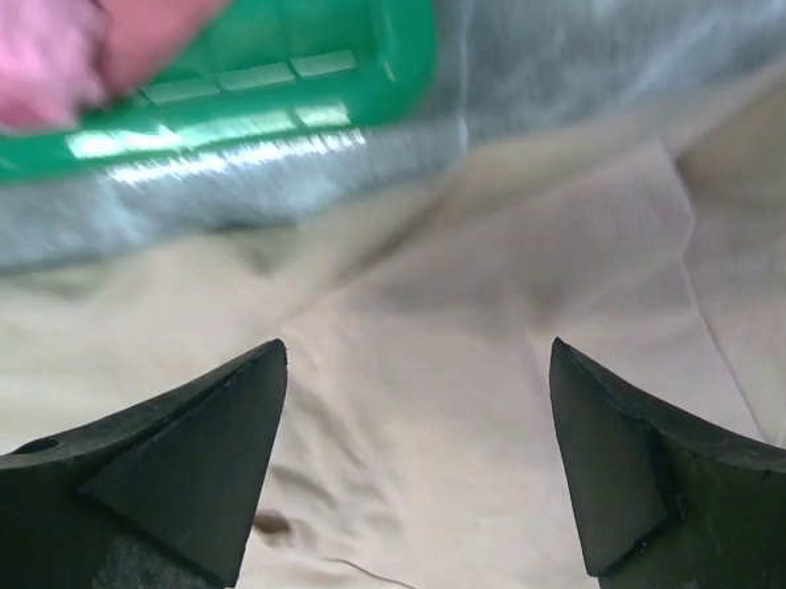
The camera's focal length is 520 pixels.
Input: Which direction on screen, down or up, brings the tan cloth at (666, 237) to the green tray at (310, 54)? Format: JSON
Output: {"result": "up"}
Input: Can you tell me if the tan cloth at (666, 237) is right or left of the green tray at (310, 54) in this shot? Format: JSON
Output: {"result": "right"}
